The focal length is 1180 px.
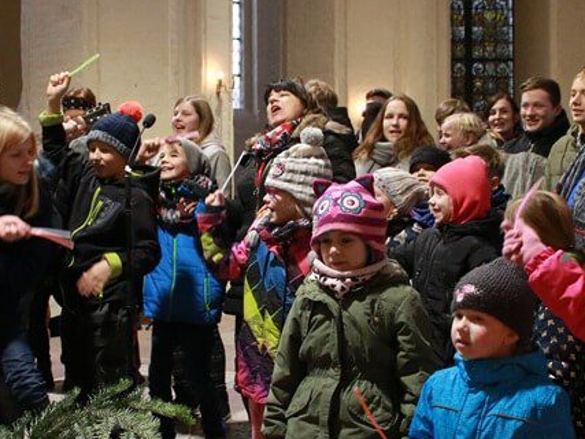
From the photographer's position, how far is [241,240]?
514 cm

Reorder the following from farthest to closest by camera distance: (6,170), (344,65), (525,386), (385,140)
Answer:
(344,65) → (385,140) → (6,170) → (525,386)

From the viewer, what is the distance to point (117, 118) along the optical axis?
5.35 meters

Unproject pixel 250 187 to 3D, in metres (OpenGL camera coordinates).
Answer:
(-0.21, 0.16, -5.95)

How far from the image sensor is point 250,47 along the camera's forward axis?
17339mm

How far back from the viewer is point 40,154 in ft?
17.8

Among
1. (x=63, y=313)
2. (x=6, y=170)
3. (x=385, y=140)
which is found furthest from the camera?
(x=385, y=140)

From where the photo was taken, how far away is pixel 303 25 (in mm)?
16037

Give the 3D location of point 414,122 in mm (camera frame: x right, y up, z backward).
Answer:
(670, 530, -6553)

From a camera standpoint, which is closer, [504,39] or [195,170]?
[195,170]

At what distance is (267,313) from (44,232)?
2.99 feet

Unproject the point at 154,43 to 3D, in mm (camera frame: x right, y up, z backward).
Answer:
(-1337, 1695, -11471)

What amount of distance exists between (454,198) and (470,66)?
43.1 feet

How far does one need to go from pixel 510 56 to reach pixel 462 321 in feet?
47.5

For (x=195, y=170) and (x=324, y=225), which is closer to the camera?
(x=324, y=225)

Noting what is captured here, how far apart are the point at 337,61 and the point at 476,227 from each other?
37.3 feet

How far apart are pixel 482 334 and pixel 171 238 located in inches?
106

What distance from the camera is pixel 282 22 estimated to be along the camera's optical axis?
16372 mm

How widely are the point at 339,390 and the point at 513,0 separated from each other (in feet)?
47.8

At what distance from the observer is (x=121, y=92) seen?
1139cm

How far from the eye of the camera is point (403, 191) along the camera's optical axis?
5.19 meters

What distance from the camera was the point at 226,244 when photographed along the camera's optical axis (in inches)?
225
